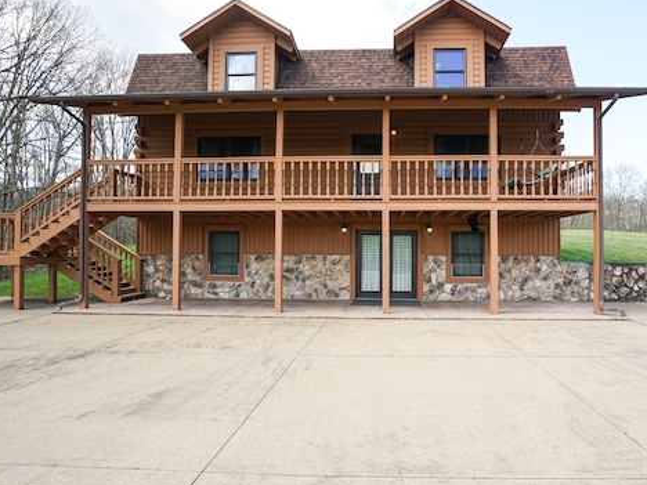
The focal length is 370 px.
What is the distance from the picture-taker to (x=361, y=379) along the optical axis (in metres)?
4.97

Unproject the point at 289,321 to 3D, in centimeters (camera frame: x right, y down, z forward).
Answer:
(-76, 190, 913)

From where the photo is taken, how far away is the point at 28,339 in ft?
25.3

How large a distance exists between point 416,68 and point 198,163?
724 centimetres

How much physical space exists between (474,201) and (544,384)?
18.9 feet

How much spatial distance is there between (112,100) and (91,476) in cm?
958

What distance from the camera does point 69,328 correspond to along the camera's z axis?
342 inches

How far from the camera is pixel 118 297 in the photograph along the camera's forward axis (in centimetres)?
1210

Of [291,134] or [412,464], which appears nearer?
[412,464]

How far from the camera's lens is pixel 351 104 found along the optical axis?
31.9 feet

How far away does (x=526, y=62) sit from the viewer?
11913mm

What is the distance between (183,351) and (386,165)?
20.5ft

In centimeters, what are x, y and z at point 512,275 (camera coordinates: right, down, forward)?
(622, 108, 1169)

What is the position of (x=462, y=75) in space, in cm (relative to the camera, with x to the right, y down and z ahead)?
(434, -518, 1124)

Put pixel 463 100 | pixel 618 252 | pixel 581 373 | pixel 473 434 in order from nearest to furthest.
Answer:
1. pixel 473 434
2. pixel 581 373
3. pixel 463 100
4. pixel 618 252

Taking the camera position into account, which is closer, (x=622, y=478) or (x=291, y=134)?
(x=622, y=478)

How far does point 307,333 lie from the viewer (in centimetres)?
776

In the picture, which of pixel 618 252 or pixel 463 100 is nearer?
pixel 463 100

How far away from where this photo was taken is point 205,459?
3.14m

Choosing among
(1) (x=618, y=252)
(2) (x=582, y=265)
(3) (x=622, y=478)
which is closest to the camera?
(3) (x=622, y=478)

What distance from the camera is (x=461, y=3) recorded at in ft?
35.4

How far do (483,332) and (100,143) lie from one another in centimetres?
2791

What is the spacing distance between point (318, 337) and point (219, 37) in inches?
399
